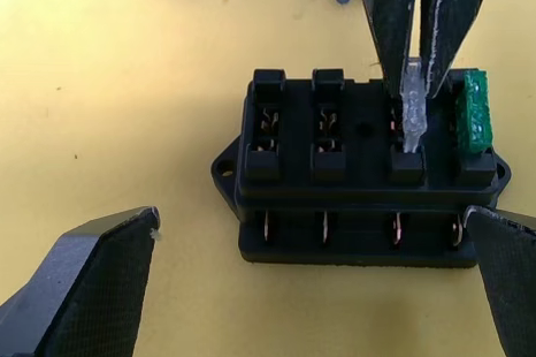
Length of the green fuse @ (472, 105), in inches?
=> approx. 0.8 in
